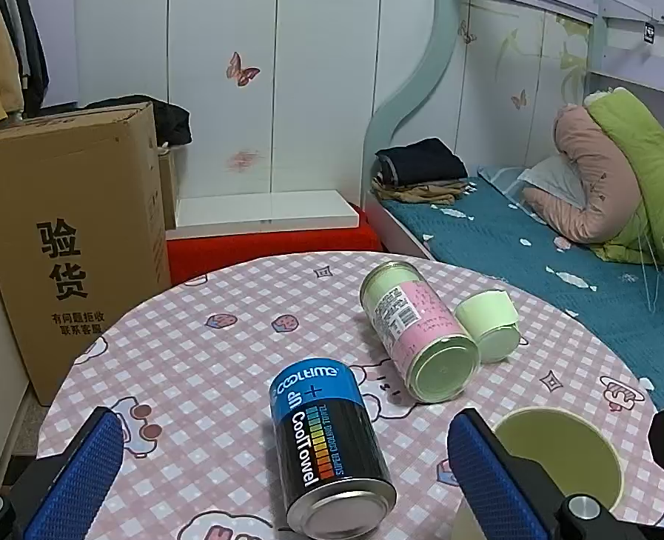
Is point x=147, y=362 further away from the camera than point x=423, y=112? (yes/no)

no

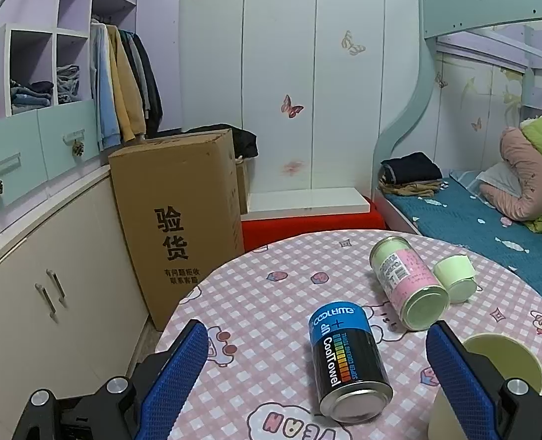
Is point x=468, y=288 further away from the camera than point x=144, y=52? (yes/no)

no

